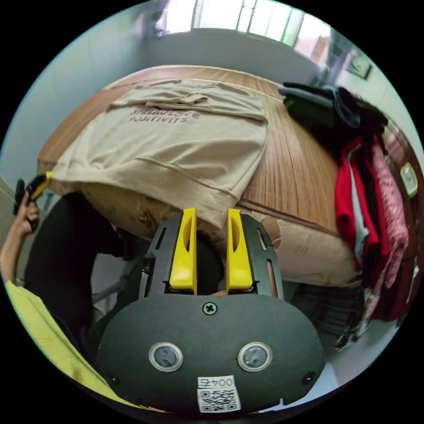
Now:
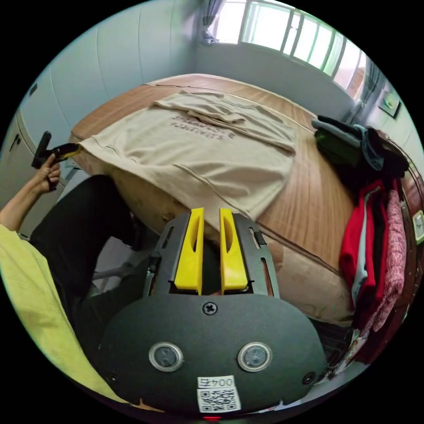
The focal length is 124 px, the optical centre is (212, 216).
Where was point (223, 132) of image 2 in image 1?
[186, 114]
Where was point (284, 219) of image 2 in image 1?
[271, 190]
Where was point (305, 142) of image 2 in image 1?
[276, 110]
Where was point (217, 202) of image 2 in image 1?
[193, 187]
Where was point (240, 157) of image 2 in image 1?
[210, 134]
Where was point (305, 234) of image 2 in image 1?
[297, 202]
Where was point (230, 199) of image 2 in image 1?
[207, 180]
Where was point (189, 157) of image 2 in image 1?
[153, 147]
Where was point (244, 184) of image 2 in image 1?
[219, 161]
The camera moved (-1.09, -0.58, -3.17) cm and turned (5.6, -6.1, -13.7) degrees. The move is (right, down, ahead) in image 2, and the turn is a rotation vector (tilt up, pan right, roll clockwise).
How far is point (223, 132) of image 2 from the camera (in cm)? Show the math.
In image 1: (186, 114)
Lens distortion: too large to triangulate
Estimated depth ≈ 40.0 cm
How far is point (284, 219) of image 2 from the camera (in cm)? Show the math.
In image 1: (271, 190)
Lens distortion: too large to triangulate
Estimated depth ≈ 28.8 cm
